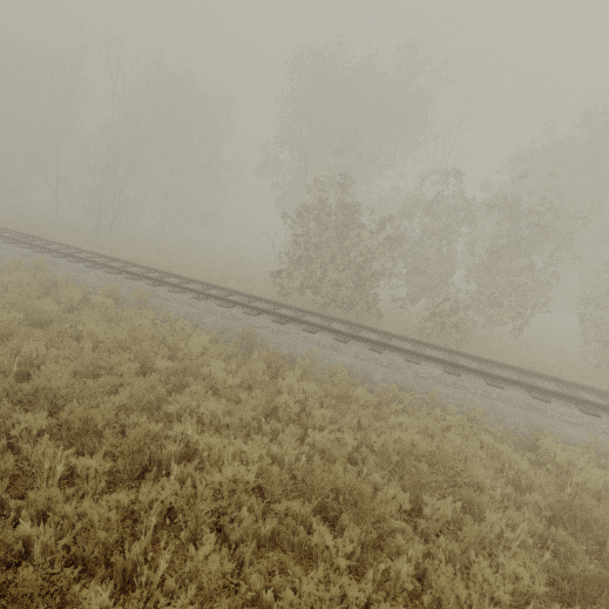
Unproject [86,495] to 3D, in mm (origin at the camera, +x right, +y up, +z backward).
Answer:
(-2408, -2101, -4071)

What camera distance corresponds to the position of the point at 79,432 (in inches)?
189

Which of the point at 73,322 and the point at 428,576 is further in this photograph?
the point at 73,322

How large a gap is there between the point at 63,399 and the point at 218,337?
451 cm

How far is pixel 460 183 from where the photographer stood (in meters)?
17.4

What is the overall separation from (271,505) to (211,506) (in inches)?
29.5

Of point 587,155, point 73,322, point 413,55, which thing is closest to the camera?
point 73,322

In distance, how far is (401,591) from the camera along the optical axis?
13.4 feet

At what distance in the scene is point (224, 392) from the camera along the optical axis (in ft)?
23.2

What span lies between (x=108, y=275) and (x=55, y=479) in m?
10.5

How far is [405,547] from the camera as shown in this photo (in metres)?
4.46

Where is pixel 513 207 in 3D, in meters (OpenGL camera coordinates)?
(8.24, 3.87, -15.19)

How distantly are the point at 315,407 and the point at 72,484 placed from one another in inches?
165

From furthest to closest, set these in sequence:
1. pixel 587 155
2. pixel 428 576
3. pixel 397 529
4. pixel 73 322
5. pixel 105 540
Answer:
pixel 587 155 → pixel 73 322 → pixel 397 529 → pixel 428 576 → pixel 105 540

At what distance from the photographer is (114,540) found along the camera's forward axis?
378cm

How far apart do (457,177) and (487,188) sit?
7.29 meters

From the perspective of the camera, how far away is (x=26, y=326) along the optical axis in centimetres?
853

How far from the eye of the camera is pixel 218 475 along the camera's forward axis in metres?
4.27

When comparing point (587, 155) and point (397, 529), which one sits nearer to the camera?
point (397, 529)

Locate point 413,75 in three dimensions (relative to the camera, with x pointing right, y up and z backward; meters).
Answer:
(7.74, 16.36, -26.86)

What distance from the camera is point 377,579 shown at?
3.97m

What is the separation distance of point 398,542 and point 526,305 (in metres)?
14.1

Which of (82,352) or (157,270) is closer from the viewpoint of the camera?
(82,352)
